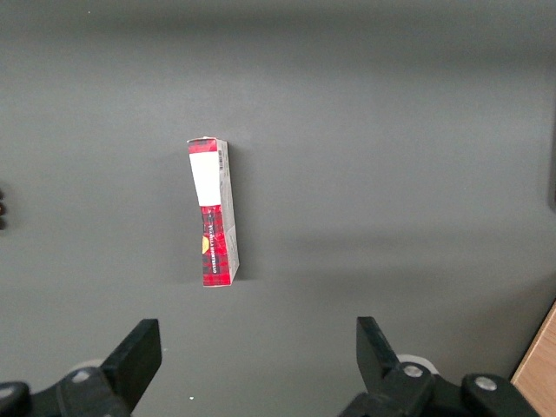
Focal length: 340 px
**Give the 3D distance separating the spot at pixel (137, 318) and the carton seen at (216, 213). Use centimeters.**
approx. 27.9 centimeters

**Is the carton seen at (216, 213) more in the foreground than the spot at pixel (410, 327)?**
yes

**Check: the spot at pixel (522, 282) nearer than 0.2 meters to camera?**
no

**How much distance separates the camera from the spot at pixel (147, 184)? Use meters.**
approx. 0.541 meters

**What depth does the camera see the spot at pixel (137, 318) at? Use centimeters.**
approx. 59.4 centimeters

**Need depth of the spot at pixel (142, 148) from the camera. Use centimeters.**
approx. 53.1 centimeters

